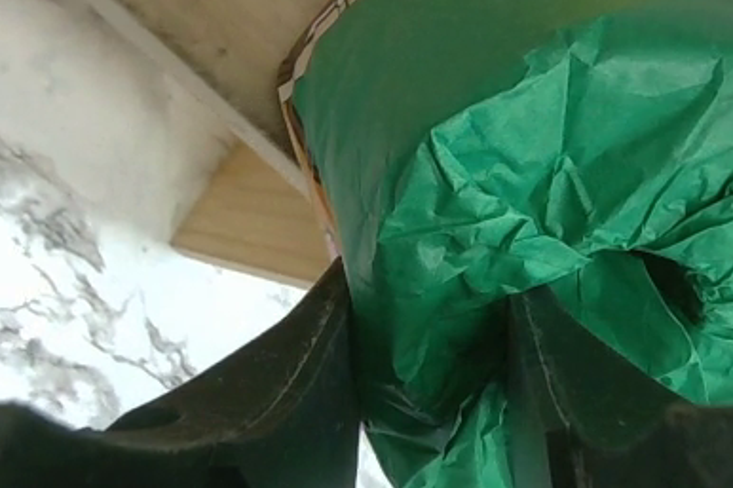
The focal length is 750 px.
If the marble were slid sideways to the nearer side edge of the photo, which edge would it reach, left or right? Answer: Left.
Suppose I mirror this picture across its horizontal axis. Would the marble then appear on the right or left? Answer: Left.
